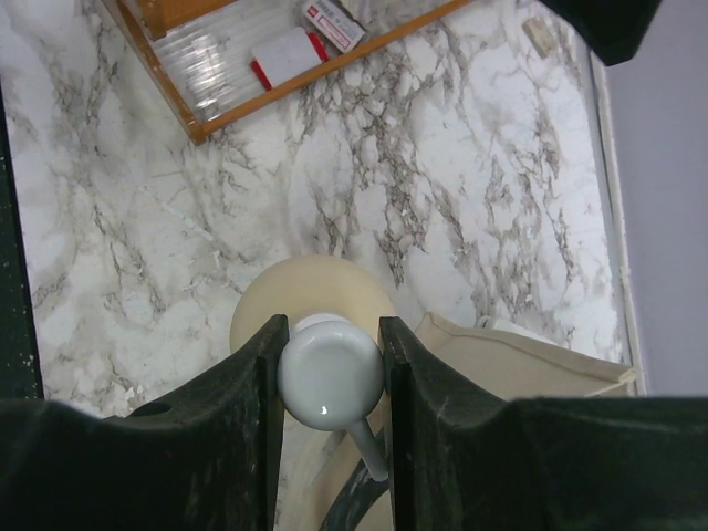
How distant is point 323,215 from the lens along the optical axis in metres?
0.50

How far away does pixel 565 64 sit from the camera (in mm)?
611

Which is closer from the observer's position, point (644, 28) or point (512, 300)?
point (644, 28)

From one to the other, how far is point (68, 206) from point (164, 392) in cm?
20.9

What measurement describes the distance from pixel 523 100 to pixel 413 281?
0.975 feet

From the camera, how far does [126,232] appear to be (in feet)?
1.45

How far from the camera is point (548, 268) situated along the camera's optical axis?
584 millimetres

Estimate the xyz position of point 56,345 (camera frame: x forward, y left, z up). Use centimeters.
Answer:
(41.9, 29.1, -7.6)

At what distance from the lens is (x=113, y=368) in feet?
1.42

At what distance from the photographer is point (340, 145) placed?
510 millimetres

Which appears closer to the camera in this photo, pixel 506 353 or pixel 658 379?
pixel 506 353

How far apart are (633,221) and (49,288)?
730mm

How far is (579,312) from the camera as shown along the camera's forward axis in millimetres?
596

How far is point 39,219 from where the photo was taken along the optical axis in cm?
42.1

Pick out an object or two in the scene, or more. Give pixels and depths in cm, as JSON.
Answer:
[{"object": "orange wooden rack", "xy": [222, 68], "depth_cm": 47.6}, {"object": "canvas bag", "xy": [520, 360], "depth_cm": 32.3}, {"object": "beige pump bottle", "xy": [312, 290], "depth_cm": 18.1}]

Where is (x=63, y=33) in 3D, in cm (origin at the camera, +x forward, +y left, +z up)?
(43.4, 29.5, 23.6)

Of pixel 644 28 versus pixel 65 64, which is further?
pixel 65 64

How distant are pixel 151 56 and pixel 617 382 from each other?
0.47 metres
